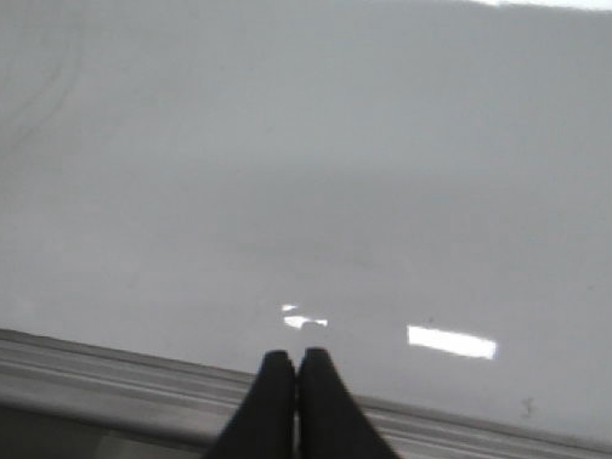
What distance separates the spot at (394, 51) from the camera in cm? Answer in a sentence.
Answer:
In this image, the depth of the spot at (394, 51) is roughly 17.3 cm.
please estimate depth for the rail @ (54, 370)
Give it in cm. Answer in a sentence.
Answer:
The camera sees the rail @ (54, 370) at a depth of 16.8 cm.
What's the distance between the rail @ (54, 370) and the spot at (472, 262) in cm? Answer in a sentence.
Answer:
The distance separating the rail @ (54, 370) and the spot at (472, 262) is roughly 12.2 cm.
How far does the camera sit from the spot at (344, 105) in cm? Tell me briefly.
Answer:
The depth of the spot at (344, 105) is 17.3 cm.
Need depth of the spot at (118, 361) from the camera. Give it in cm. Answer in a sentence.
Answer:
The distance between the lens and the spot at (118, 361) is 16.9 cm.
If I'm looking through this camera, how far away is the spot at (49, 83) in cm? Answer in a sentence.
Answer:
In camera coordinates, the spot at (49, 83) has a depth of 17.8 cm.
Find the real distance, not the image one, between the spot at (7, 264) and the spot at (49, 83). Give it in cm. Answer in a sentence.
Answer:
The vector from the spot at (7, 264) to the spot at (49, 83) has a length of 5.5 cm.
